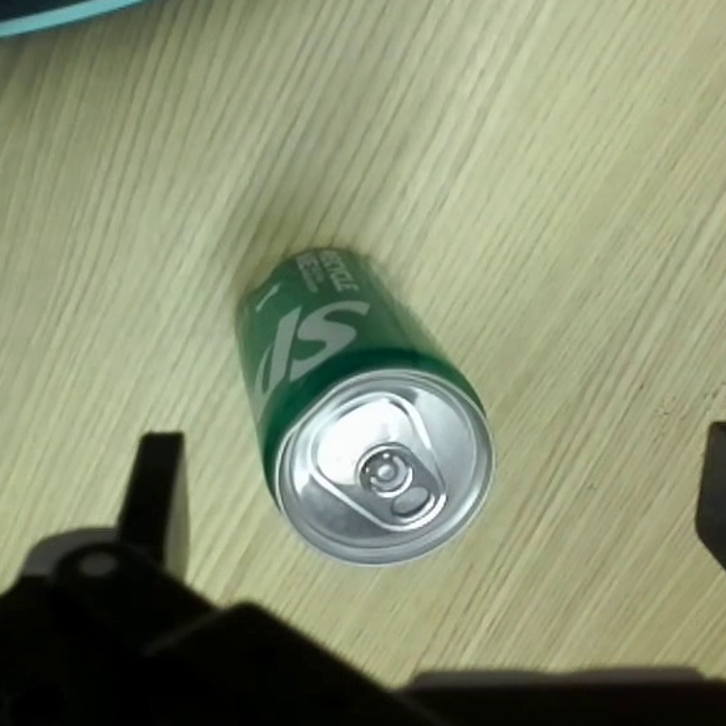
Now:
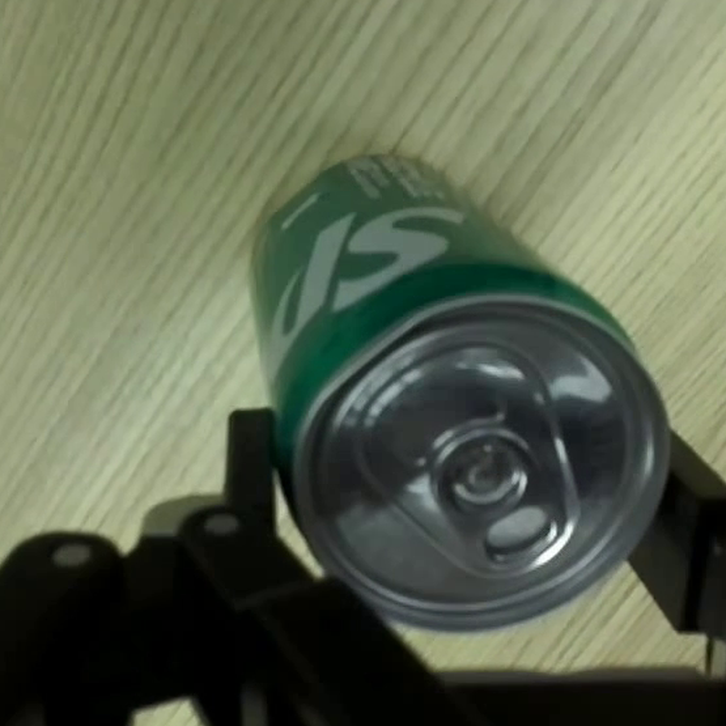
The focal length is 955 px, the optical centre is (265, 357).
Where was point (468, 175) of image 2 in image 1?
[371, 242]
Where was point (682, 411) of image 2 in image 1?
[555, 383]
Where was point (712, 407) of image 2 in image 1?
[577, 377]
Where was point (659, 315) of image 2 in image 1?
[527, 317]
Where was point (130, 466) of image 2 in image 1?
hidden
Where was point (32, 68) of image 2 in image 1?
[57, 210]
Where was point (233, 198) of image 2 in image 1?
[208, 278]
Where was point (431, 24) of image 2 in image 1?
[329, 142]
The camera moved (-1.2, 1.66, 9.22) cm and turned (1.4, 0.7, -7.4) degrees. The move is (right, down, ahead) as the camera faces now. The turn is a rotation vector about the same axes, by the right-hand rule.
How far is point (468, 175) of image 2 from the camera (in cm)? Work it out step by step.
Same point in image 1: (371, 242)
Lens distortion: small
Without the rotation = (371, 242) rotated by (-1.4, -0.7, 7.4) degrees = (371, 279)
Disparity in y = 279 - 175 = 104 px
Pixels from centre = 279 - 357 = -78 px
Depth = (focal length * move down - pixels from centre * move ahead) / disparity = (955 * 1.66 - (-78) * 9.22) / 104 = (1585.3 - (-719.16)) / 104 = 2304.46 / 104 = 22.2 cm
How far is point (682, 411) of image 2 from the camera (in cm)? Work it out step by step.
Same point in image 1: (555, 383)
Lens distortion: small
Without the rotation = (555, 383) rotated by (-1.4, -0.7, 7.4) degrees = (535, 442)
Disparity in x = 535 - 682 = -147 px
Pixels from centre = 535 - 265 = 270 px
Depth = (focal length * move right - pixels from centre * move ahead) / disparity = (955 * (-1.2) - 270 * 9.22) / (-147) = (-1146 - 2489.4) / (-147) = -3635.4 / (-147) = 24.7 cm
